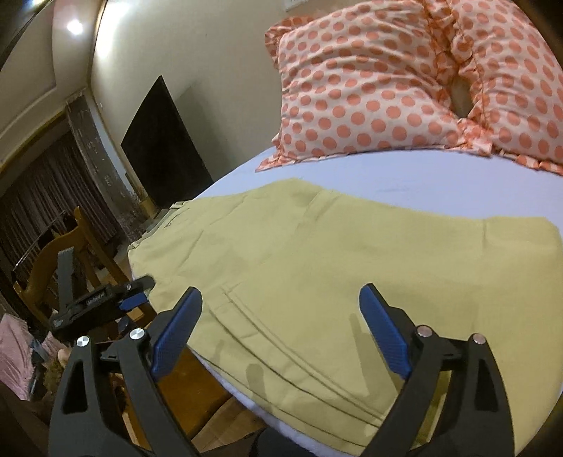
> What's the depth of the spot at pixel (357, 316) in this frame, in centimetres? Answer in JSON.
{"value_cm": 14.6}
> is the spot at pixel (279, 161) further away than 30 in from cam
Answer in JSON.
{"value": false}
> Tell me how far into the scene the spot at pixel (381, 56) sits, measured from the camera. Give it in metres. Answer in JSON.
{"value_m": 0.303}
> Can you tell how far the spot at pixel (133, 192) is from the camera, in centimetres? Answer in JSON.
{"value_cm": 242.9}
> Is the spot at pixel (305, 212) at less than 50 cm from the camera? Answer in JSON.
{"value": true}
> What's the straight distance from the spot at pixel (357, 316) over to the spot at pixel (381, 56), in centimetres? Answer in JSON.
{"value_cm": 47.4}
